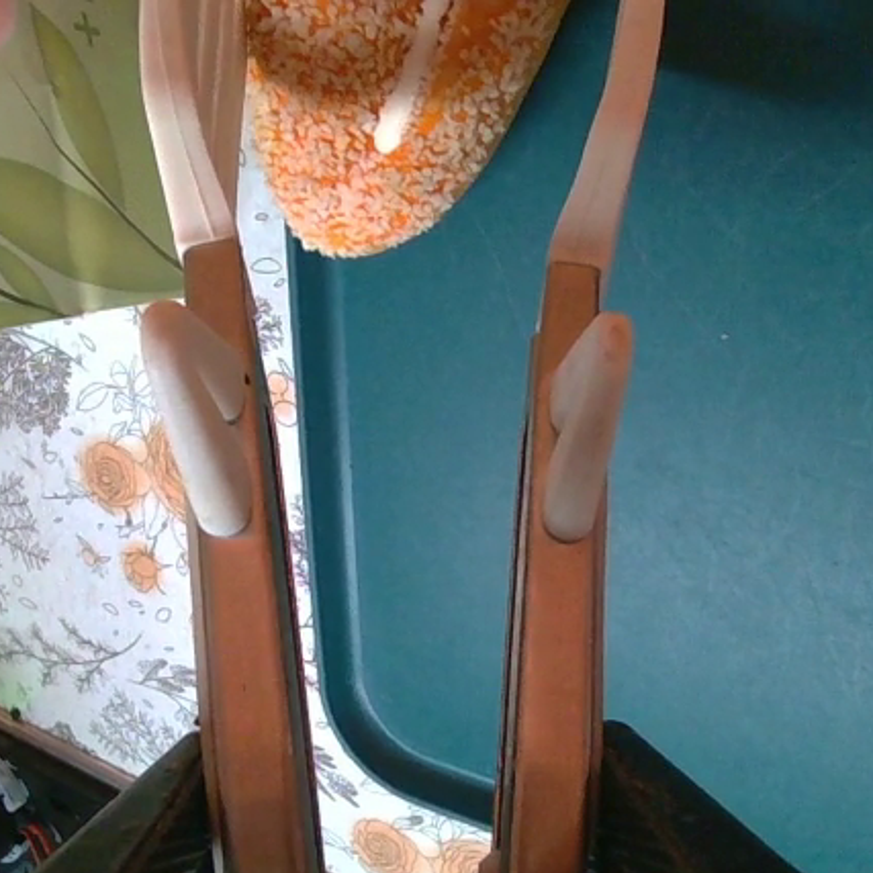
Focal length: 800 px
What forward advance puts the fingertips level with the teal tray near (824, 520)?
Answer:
around 8.7 centimeters
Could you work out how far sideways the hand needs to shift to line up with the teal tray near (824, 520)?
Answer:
right 9.7 centimeters
